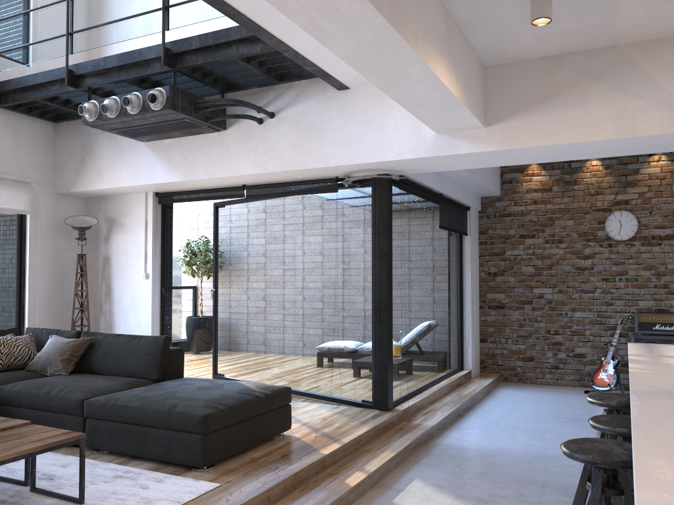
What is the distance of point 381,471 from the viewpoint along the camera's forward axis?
3863 mm

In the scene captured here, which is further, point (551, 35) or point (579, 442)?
point (551, 35)

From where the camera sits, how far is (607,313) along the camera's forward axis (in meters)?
7.06

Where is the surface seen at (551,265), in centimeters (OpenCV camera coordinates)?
(271, 5, 736)

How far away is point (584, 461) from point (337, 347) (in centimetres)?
326

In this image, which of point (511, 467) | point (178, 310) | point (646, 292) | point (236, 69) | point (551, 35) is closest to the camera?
point (551, 35)

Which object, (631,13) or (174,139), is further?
(174,139)

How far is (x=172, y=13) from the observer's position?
14.9 feet

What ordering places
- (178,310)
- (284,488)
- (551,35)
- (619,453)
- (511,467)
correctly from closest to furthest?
(619,453) → (284,488) → (551,35) → (511,467) → (178,310)

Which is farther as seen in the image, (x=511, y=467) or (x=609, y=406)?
(x=511, y=467)

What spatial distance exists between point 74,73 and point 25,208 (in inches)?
64.0

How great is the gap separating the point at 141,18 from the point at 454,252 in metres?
4.32

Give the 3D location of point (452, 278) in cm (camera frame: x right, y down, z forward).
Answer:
(140, 21, 707)

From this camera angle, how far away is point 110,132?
529 cm

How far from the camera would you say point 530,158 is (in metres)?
4.43

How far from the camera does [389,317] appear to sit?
5065 mm

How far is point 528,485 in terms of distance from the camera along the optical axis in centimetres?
376

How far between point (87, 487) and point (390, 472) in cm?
193

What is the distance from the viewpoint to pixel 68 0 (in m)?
5.03

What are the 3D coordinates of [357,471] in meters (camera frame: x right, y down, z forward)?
(0.13, 1.35, 3.74)

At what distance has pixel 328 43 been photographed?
2702mm

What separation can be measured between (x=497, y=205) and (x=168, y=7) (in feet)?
15.8

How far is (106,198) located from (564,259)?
18.0 feet
